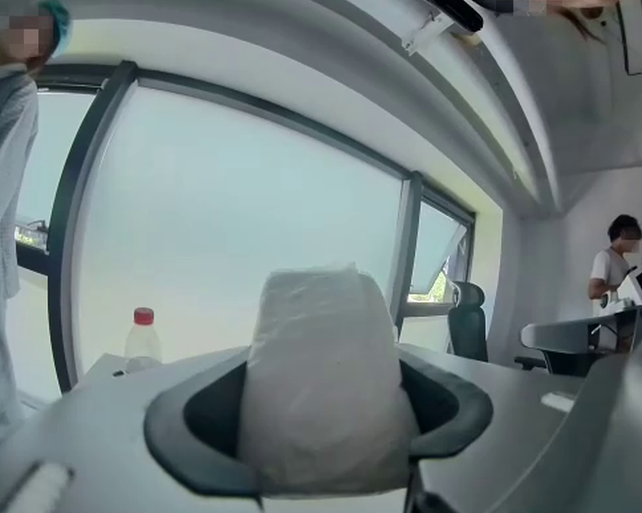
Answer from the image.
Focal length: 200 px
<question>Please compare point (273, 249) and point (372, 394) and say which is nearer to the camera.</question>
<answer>point (372, 394)</answer>
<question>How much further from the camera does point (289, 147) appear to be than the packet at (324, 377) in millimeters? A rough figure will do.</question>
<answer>834</answer>
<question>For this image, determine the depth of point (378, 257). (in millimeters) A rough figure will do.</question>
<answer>1194</answer>
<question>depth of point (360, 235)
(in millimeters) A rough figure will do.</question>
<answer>1120</answer>
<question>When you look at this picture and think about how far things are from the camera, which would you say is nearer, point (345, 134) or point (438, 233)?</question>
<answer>point (345, 134)</answer>
